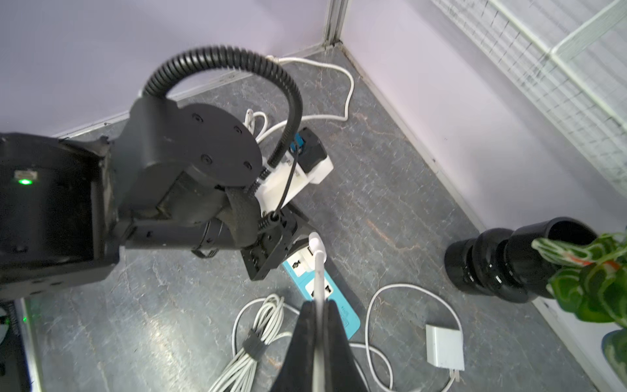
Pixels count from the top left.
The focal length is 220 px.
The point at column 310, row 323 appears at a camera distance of 3.1 inches.
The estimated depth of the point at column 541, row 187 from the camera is 14.2 inches.
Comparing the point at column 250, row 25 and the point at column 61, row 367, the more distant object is the point at column 250, row 25.
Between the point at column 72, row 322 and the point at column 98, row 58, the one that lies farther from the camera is the point at column 98, row 58.
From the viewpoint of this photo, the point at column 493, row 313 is 15.7 inches away.
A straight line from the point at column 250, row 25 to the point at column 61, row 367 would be 23.7 inches long.
